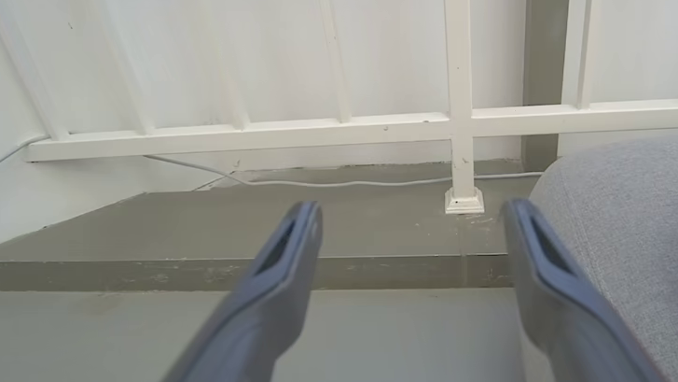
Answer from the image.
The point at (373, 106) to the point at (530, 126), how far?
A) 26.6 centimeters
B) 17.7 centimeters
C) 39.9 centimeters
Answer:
C
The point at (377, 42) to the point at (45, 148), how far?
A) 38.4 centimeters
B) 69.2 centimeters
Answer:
B
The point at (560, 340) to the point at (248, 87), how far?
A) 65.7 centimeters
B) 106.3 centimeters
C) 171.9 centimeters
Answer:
B
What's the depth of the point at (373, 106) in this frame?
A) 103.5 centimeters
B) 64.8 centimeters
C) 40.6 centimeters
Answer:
A
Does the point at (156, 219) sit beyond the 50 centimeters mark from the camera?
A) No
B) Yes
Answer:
B
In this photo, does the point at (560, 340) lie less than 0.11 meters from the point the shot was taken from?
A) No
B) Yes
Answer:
B
